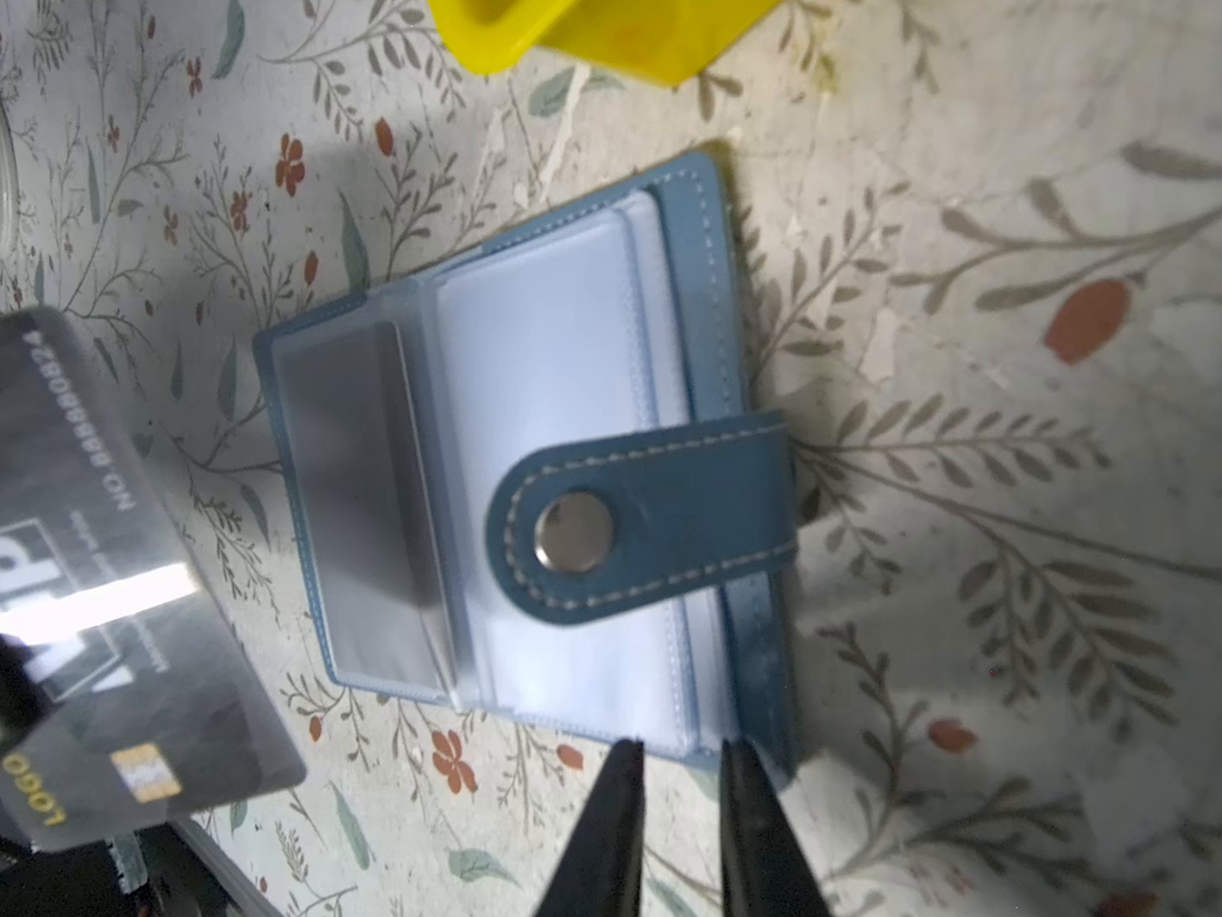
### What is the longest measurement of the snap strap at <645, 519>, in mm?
Approximately 43 millimeters.

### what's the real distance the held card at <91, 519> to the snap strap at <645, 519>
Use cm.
9.1 centimeters or so.

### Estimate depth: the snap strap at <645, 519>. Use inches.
About 3.0 inches.

